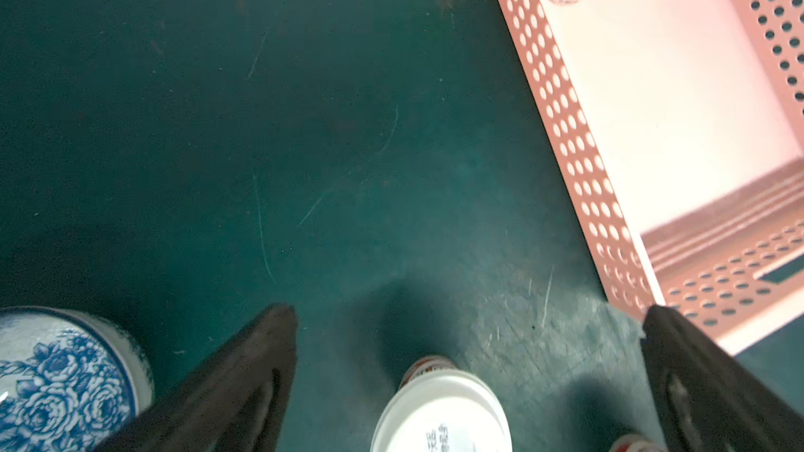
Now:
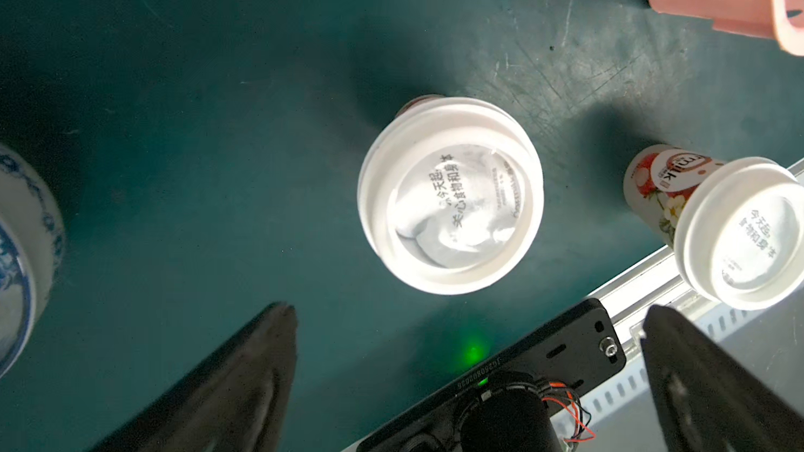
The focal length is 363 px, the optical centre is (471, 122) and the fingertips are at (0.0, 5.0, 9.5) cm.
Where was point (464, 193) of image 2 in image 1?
out of view
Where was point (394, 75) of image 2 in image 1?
[412, 336]
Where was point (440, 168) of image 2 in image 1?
[435, 431]
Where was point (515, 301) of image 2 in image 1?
out of view
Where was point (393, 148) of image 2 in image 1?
[405, 408]
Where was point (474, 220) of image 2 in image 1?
out of view
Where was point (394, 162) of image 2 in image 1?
[403, 419]
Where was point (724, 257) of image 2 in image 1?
out of view
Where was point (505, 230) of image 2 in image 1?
out of view
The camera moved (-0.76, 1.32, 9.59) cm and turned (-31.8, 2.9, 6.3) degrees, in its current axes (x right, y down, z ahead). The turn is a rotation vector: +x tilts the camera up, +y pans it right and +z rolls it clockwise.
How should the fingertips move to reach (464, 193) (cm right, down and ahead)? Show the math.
Match in image 1: out of view, so can't triangulate
Estimated depth ≈ 13.0 cm
Right of the camera ≈ -0.2 cm
Down from the camera ≈ 2.4 cm
From the fingertips = (right, down, depth) − fingertips = (-0.2, 2.4, 13.0) − (0.0, 5.0, 9.5) = (-0.2, -2.6, 3.5) cm
Between the fingers? no
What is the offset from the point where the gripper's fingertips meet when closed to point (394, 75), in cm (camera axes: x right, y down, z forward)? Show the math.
Match in image 1: (412, 336)
Lens distortion: small, but non-square pixels can throw off triangulation
Estimated depth ≈ 18.7 cm
Right of the camera ≈ -3.9 cm
Down from the camera ≈ -2.2 cm
From the fingertips = (right, down, depth) − fingertips = (-3.9, -2.2, 18.7) − (0.0, 5.0, 9.5) = (-3.9, -7.2, 9.2) cm
Between the fingers? no
